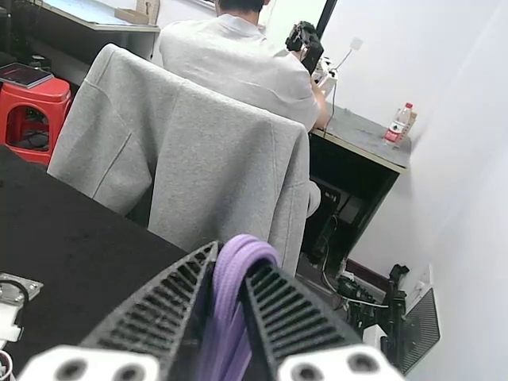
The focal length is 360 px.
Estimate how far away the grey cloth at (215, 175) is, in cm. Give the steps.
Real size ≈ 57.4 cm
Endpoints: (69, 113), (305, 213)
Size in pixels = √((305 - 69)² + (213 - 113)²) = 256 px
Distance from the camera = focal length × real size / size in pixels = 360 × 57.4 / 256 = 80.7 cm
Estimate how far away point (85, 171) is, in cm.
84.6
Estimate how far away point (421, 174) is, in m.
1.835
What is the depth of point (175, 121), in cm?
76.0
